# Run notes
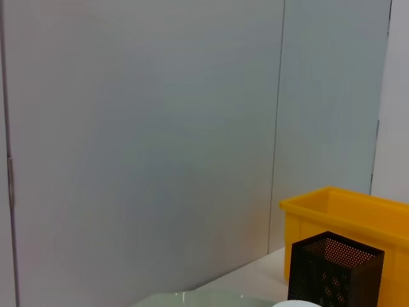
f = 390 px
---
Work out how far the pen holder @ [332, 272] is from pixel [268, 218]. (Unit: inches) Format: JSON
{"result_in": 10.2}

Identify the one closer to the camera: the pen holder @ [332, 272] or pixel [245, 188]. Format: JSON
{"result": "pen holder @ [332, 272]"}

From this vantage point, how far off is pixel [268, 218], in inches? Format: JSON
{"result_in": 25.8}

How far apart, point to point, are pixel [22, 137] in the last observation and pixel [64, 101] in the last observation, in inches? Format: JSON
{"result_in": 2.0}

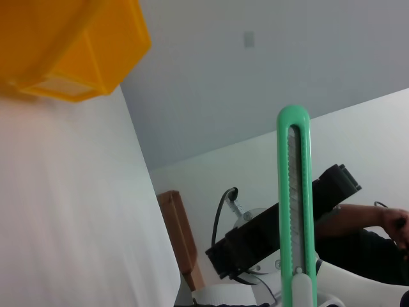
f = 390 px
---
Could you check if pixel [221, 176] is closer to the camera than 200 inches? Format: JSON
{"result": true}

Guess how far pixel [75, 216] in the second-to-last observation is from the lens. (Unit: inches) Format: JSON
{"result_in": 16.0}

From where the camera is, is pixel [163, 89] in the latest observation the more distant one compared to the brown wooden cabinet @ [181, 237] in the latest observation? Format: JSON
{"result": false}

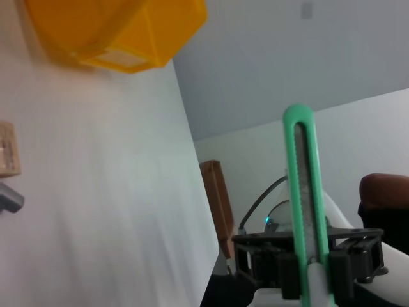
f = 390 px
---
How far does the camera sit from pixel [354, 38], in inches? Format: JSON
{"result_in": 29.9}

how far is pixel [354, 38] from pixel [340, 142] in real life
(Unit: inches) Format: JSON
{"result_in": 70.8}

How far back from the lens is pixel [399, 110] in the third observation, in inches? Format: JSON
{"result_in": 92.0}

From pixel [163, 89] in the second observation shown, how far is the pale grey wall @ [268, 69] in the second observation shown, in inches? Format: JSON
{"result_in": 8.7}

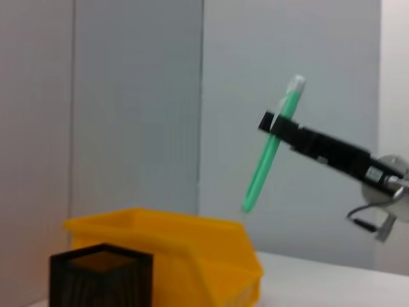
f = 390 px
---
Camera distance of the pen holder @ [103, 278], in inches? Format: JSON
{"result_in": 13.3}

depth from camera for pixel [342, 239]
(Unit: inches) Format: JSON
{"result_in": 34.5}

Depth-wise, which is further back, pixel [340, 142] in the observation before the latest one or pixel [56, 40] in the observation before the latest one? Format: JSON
{"result": "pixel [340, 142] in the observation before the latest one"}

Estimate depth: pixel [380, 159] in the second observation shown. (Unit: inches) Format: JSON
{"result_in": 97.8}

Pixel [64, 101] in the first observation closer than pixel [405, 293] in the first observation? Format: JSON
{"result": true}

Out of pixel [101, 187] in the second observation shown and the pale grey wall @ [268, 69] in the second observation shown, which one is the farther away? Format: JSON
{"result": "pale grey wall @ [268, 69] in the second observation shown"}

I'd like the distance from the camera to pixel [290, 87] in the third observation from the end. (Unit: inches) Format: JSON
{"result_in": 32.1}

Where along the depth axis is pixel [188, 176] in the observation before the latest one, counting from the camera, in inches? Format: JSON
{"result_in": 25.8}

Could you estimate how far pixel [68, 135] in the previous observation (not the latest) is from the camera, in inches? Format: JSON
{"result_in": 12.7}

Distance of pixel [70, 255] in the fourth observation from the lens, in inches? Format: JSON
{"result_in": 15.4}

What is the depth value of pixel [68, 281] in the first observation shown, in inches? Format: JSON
{"result_in": 16.3}

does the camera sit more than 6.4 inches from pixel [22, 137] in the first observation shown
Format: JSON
{"result": true}

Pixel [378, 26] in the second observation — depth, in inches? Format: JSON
{"result_in": 30.8}

